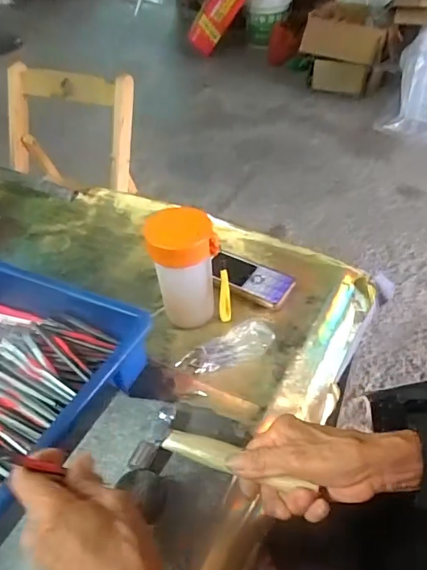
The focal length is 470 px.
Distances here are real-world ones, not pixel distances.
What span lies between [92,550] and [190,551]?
4.49 inches

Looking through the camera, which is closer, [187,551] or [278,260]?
[187,551]

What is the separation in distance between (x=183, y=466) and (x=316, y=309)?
27.9 centimetres

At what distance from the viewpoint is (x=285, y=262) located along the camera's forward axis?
651mm

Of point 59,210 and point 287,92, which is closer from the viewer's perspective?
point 59,210

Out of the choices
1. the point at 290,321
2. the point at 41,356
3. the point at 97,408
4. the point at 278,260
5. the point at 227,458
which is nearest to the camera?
the point at 227,458

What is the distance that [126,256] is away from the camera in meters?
0.673

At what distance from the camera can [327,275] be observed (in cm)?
62.5

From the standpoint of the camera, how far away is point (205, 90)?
2.372 meters

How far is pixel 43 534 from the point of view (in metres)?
0.247

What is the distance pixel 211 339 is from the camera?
21.98 inches

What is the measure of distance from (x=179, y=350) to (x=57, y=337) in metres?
0.135

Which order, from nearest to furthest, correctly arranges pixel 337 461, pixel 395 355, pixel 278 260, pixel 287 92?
1. pixel 337 461
2. pixel 278 260
3. pixel 395 355
4. pixel 287 92

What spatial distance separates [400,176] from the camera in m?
1.803

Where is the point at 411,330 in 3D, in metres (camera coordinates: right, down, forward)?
(0.533, 0.130, 1.240)

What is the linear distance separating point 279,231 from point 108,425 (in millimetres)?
1254

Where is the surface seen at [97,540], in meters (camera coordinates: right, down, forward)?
(-0.063, 0.141, 0.247)

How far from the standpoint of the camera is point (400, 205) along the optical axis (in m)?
1.663

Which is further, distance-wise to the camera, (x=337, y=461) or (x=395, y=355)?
(x=395, y=355)

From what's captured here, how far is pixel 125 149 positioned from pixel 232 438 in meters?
0.943

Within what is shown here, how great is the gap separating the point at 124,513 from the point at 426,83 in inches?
81.88

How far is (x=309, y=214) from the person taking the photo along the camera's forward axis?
1.639 m

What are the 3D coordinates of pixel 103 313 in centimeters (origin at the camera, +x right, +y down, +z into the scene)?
(-11.8, 3.4, 51.6)
